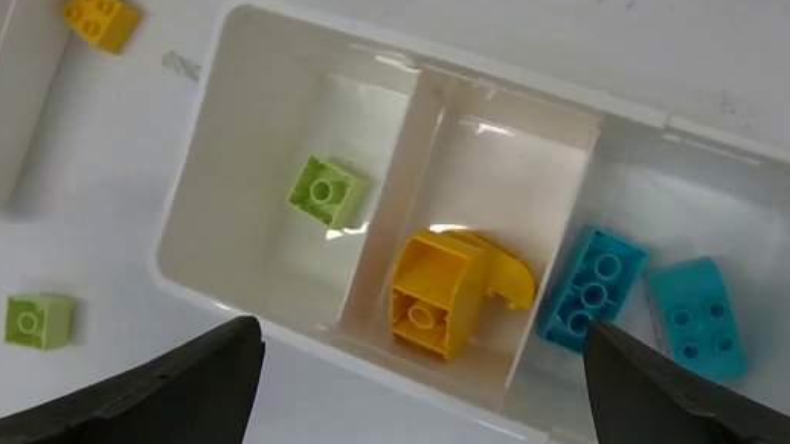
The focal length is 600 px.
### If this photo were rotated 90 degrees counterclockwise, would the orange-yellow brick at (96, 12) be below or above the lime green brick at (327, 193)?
below

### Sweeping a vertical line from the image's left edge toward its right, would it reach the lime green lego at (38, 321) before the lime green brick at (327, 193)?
yes

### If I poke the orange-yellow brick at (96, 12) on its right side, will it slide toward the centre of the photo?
no

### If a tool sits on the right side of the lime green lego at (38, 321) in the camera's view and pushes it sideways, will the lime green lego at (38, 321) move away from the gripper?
yes

